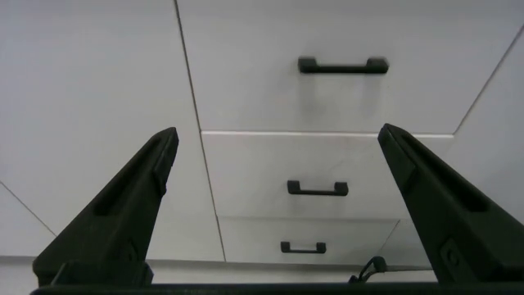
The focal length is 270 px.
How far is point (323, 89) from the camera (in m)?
0.348
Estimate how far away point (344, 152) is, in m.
0.417
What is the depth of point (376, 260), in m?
0.646
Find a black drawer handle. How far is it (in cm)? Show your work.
Pixel: (375, 66)
Edges: (298, 65), (388, 66)
Size in pixels = sqrt((388 - 298)**2 + (66 - 65)**2) = 90 px
Real size ~ 10.4 cm
Distance = focal length * real size / size in pixels = 270 * 10.4 / 90 = 31.2 cm
